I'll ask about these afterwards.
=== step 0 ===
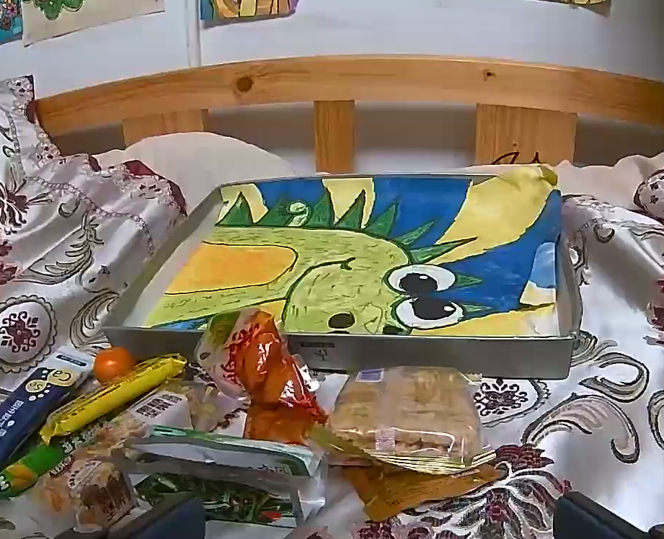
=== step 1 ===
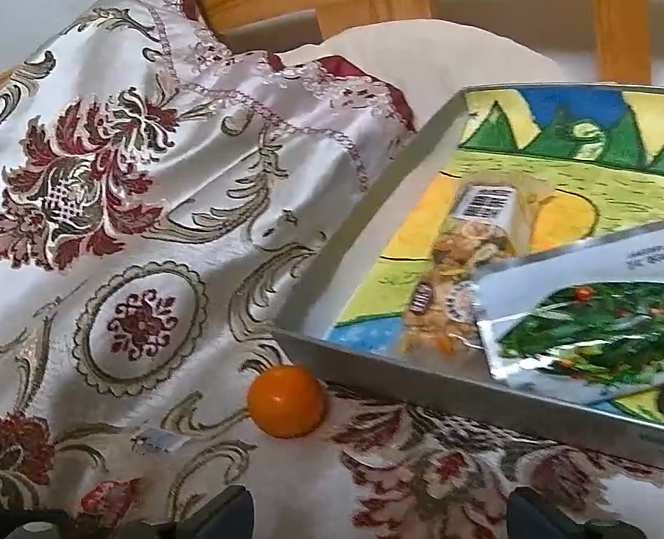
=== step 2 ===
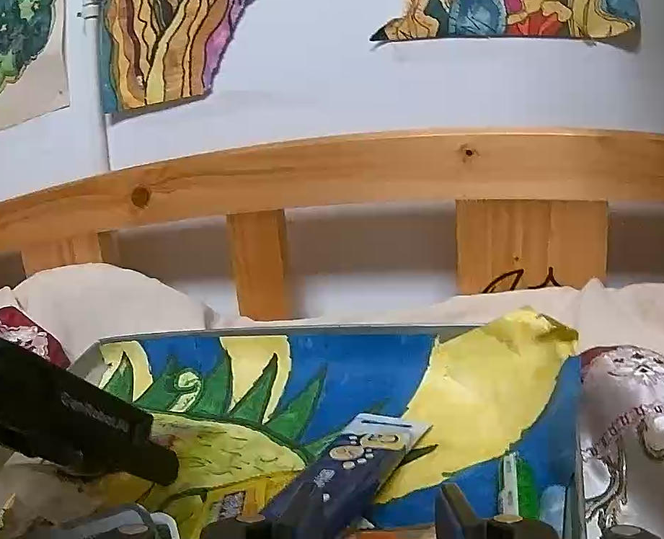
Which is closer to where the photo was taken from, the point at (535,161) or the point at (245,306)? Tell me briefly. The point at (535,161), I think.
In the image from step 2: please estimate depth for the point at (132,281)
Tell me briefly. Around 46.6 centimetres.
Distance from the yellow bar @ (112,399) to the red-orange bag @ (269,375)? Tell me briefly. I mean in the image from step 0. About 10.4 centimetres, straight-line.
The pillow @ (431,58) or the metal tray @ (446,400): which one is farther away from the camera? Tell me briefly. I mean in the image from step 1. The pillow, by depth.
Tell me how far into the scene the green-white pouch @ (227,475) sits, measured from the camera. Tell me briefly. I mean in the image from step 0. The green-white pouch @ (227,475) sits about 23.7 centimetres away.
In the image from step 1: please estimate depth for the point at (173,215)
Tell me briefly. The depth is 33.0 centimetres.
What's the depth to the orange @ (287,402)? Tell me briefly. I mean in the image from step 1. I'd say 22.2 centimetres.
